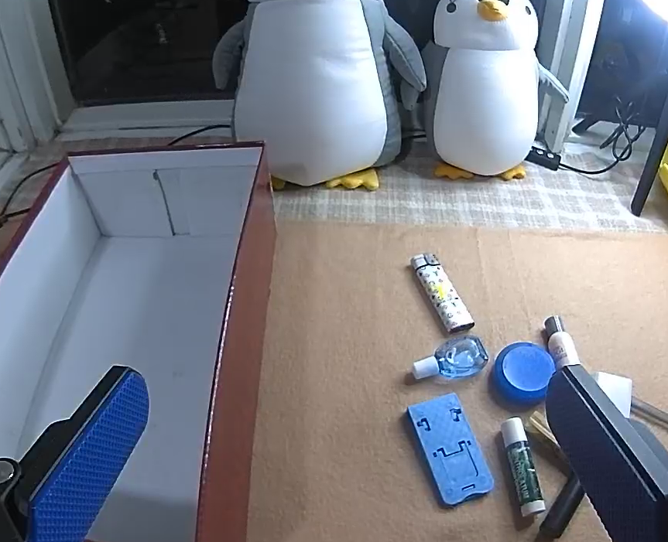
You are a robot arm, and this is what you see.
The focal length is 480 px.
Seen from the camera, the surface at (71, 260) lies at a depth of 390 mm.
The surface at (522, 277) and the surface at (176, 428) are 313 mm apart.
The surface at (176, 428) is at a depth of 312 mm.
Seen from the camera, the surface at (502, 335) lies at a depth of 364 mm.
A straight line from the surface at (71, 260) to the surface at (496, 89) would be 436 mm long.
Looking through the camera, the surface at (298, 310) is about 387 mm away.
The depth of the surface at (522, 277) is 404 mm.
